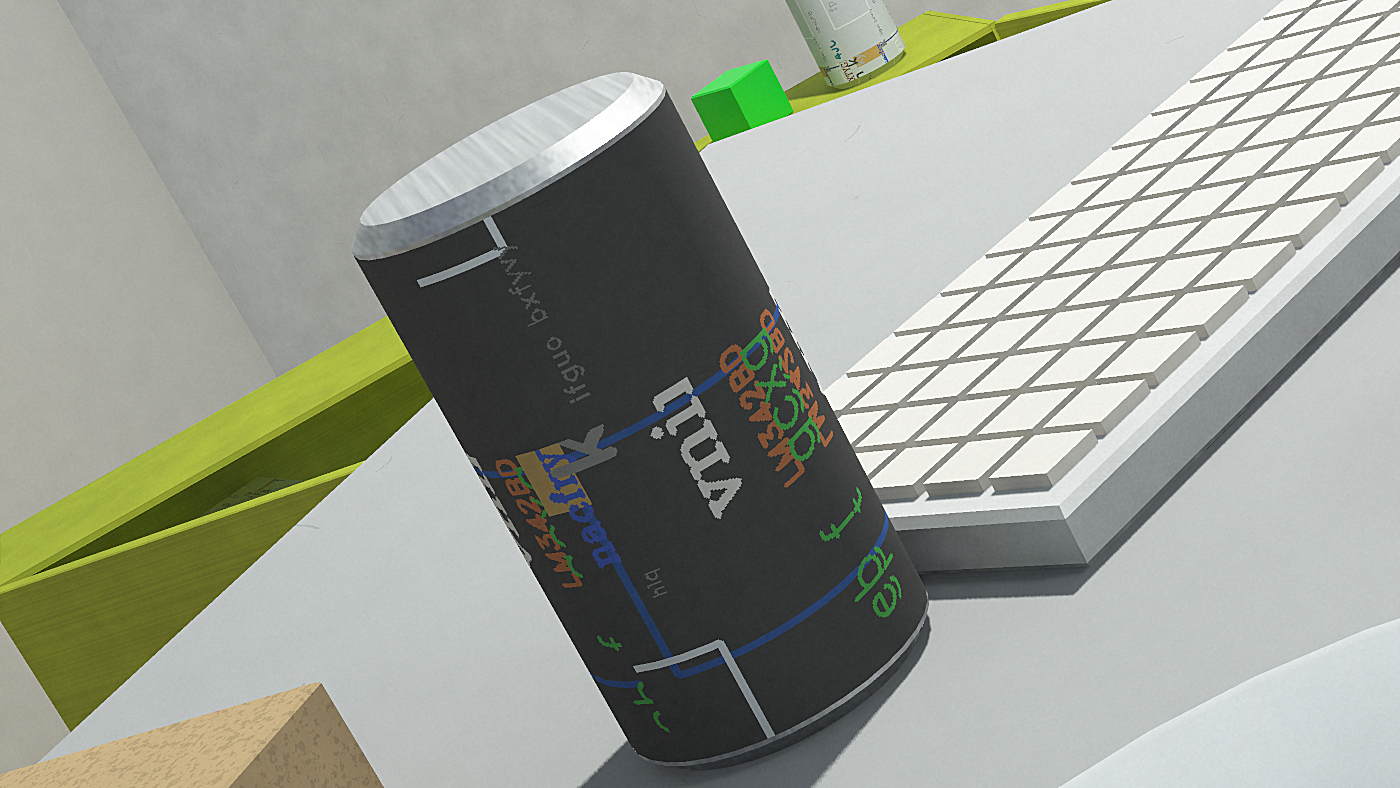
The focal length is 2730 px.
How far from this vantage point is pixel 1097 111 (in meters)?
0.819

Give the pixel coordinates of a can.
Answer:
(646, 423)

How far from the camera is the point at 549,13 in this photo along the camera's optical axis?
368.2 centimetres

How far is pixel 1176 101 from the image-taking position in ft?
2.366

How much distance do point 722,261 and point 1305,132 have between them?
0.206 metres

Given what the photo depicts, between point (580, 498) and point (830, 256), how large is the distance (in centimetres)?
32.9

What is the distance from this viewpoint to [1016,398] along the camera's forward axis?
0.575m

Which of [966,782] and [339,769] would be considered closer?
[966,782]

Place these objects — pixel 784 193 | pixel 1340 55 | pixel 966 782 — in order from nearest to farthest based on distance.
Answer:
pixel 966 782 < pixel 1340 55 < pixel 784 193

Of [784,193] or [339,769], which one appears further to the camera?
[784,193]

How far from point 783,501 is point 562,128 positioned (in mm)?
79

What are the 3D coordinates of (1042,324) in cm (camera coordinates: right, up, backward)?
(7.7, 1.6, -61.3)

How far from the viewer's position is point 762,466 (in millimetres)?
501

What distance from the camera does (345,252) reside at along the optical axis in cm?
406.6

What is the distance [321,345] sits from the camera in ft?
13.726

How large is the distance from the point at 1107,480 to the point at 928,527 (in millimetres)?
40

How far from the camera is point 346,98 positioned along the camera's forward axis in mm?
3919

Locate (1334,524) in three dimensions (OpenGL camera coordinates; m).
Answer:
(0.114, -0.023, -0.489)
